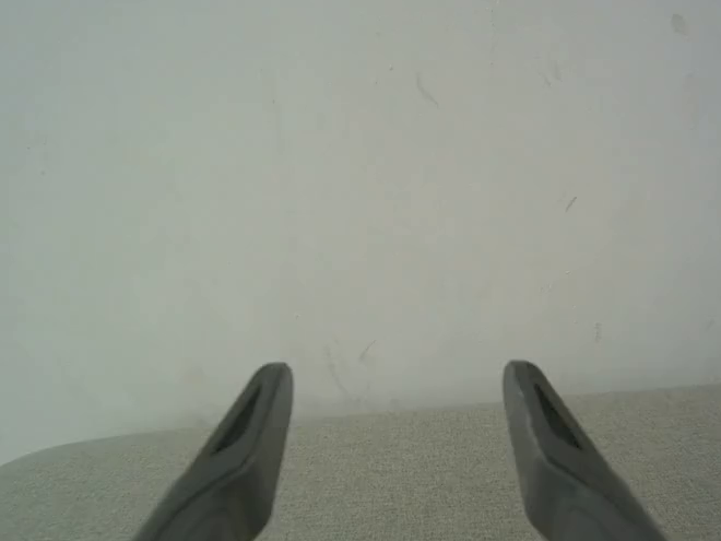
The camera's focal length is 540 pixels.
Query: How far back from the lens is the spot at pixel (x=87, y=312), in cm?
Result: 55.0
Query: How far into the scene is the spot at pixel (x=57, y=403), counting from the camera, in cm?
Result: 60.2
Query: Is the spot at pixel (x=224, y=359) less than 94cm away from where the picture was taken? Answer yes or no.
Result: Yes
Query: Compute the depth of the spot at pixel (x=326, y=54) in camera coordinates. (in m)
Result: 0.431
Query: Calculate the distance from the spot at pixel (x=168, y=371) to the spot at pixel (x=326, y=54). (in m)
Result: 0.352
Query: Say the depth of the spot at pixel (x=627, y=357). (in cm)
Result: 50.7
